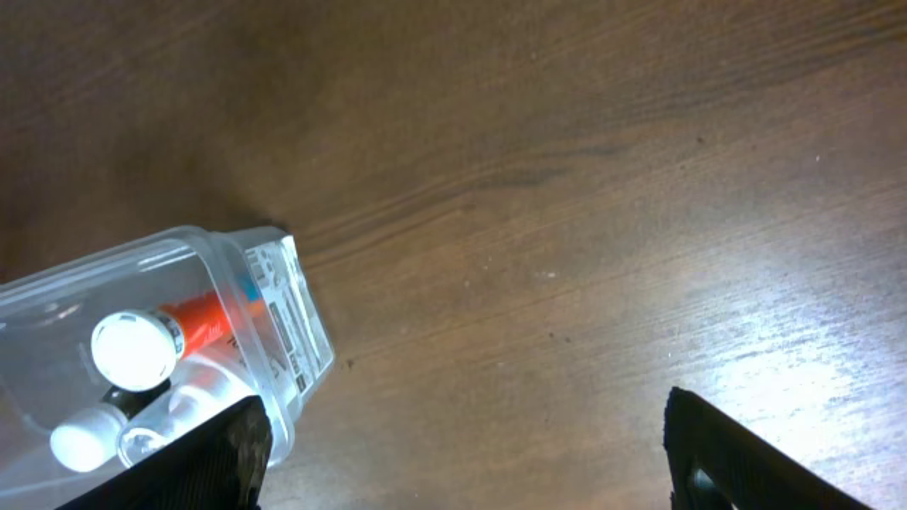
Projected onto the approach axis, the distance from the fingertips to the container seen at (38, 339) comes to 231 millimetres.
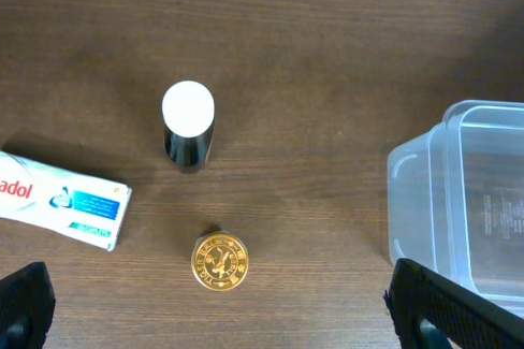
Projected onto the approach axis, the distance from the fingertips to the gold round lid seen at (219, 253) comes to 118 millimetres.
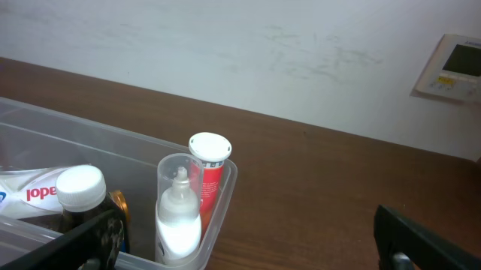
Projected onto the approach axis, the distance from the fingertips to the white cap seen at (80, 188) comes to 66 millimetres.
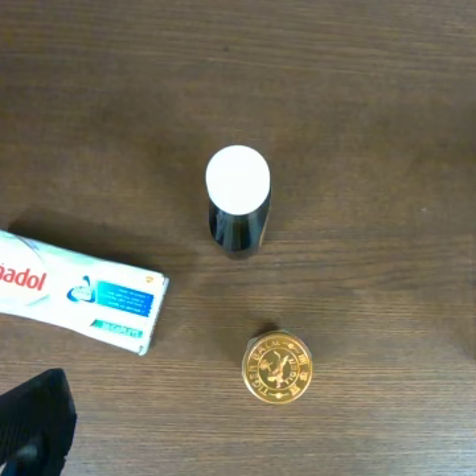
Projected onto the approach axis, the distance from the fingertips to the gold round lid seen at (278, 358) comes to 118 millimetres.
